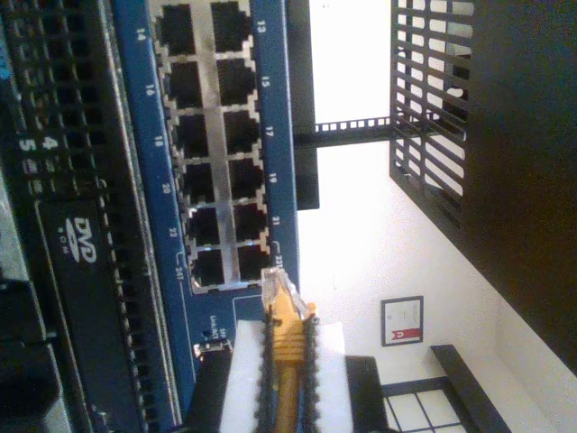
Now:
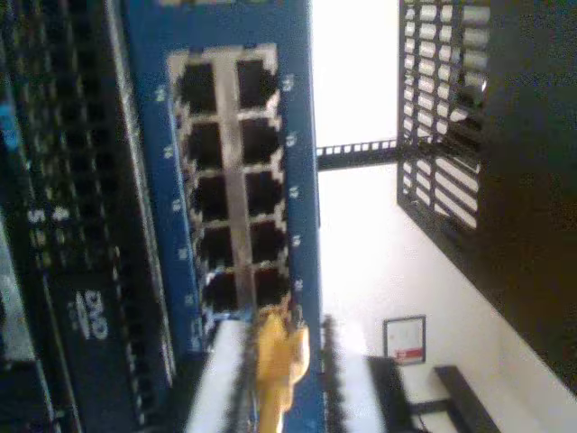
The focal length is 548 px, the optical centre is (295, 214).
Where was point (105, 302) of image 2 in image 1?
[94, 228]
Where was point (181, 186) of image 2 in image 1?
[163, 123]
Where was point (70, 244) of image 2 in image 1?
[60, 173]
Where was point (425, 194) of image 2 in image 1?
[416, 165]
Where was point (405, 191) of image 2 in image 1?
[397, 164]
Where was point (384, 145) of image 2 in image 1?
[379, 122]
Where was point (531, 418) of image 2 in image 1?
[526, 397]
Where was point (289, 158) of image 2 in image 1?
[265, 98]
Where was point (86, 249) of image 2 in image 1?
[74, 178]
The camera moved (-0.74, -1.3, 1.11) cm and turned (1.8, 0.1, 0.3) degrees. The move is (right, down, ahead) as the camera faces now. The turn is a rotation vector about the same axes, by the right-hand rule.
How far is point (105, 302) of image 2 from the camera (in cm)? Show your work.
Match in image 1: (94, 228)
Lens distortion: small
Corrected for the turn = (94, 228) rotated by (-1.8, -0.1, -0.3) degrees = (93, 246)
Shift in y = 246 - 302 = -56 px
Pixels from centre = 246 - 214 = 32 px
Depth = (focal length · move down - pixels from centre · move ahead) / shift = (548 · (-1.3) - 32 · 1.11) / (-56) = (-712.4 - 35.52) / (-56) = -747.92 / (-56) = 13.4 cm
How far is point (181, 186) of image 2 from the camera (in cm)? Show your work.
Match in image 1: (163, 123)
Lens distortion: small
Corrected for the turn = (163, 123) rotated by (-1.8, -0.1, -0.3) degrees = (162, 141)
Shift in y = 141 - 186 = -45 px
Pixels from centre = 141 - 214 = -73 px
Depth = (focal length · move down - pixels from centre · move ahead) / shift = (548 · (-1.3) - (-73) · 1.11) / (-45) = (-712.4 - (-81.03)) / (-45) = -631.37 / (-45) = 14.0 cm
